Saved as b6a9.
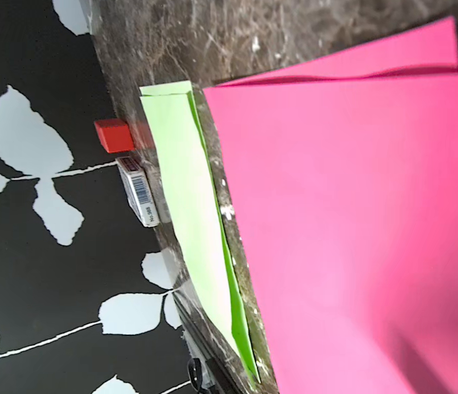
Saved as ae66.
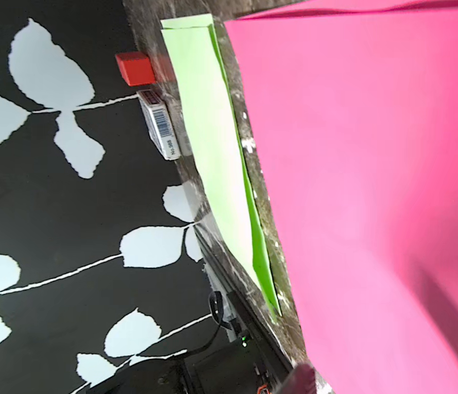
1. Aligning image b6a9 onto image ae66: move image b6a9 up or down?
Up
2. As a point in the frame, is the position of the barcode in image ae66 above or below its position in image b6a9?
Above
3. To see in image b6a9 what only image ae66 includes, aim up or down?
Down
